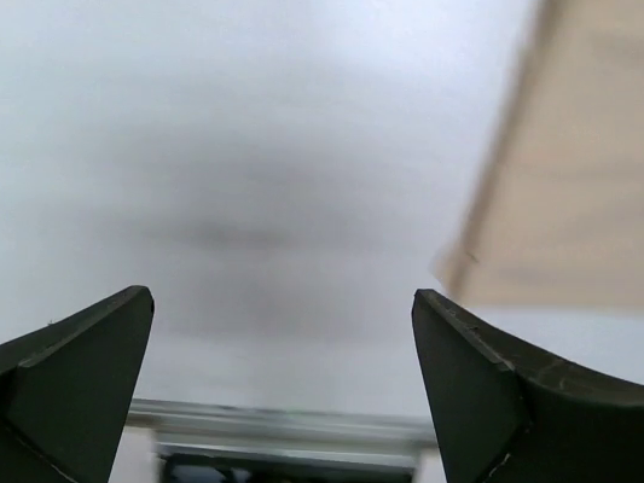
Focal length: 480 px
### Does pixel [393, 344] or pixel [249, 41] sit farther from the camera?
Pixel [393, 344].

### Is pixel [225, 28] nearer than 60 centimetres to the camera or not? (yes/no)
Yes.

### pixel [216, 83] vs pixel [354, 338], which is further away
Pixel [354, 338].

